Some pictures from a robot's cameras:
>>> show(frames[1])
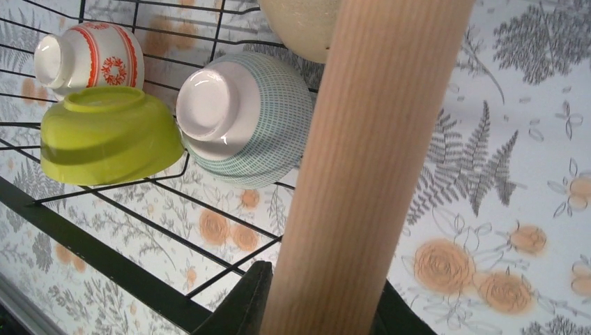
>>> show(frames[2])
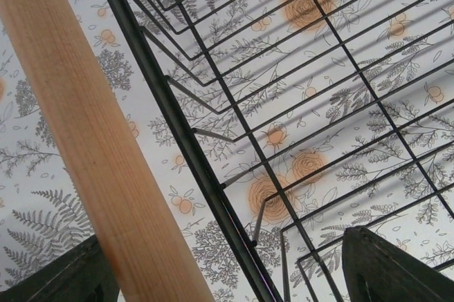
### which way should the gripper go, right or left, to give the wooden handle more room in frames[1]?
left

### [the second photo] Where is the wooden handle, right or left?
left

